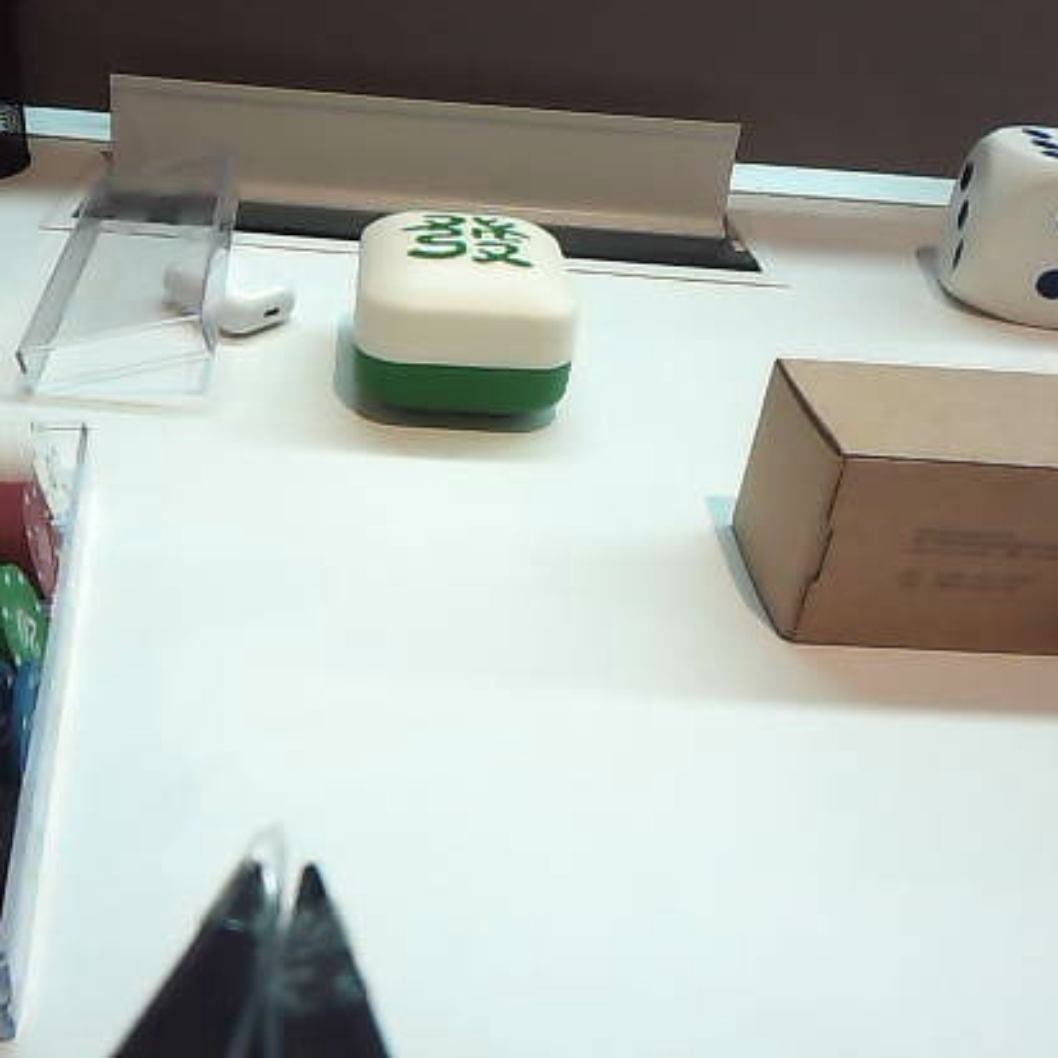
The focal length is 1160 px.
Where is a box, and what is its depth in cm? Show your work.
Pixel: (920, 505)
Opposite edges: (956, 649), (970, 373)
Span in pixels = √((970 - 956)² + (649 - 373)²) = 276 px
True span ≈ 8.8 cm
Depth = focal length · true span / span in pixels = 1160 · 8.8 / 276 = 37.0 cm
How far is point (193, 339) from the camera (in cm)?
48.7
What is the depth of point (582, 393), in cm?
49.2
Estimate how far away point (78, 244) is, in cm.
56.0
